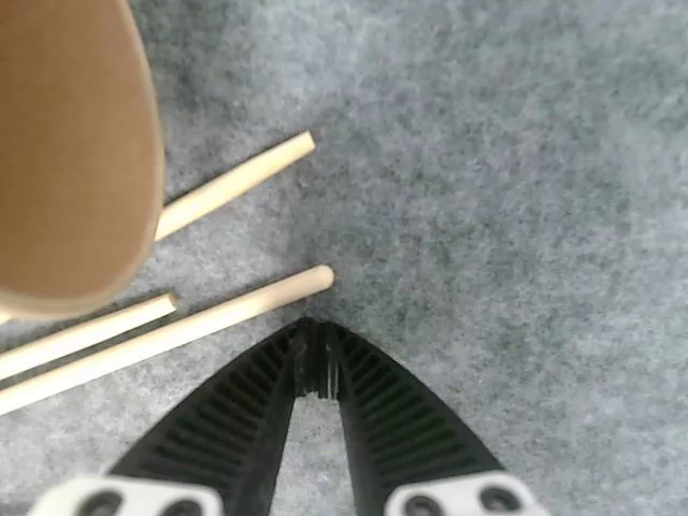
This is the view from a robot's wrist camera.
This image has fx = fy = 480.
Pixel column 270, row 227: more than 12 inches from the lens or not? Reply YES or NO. NO.
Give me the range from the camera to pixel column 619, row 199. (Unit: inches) Its depth is about 5.6 inches.
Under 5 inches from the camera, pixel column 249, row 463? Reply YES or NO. YES.
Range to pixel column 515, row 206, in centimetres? It's roughly 14.4 centimetres from the lens.
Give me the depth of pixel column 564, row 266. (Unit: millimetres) The camera is 149 millimetres from pixel column 564, row 266.
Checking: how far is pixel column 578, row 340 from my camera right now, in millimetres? The depth is 156 millimetres.
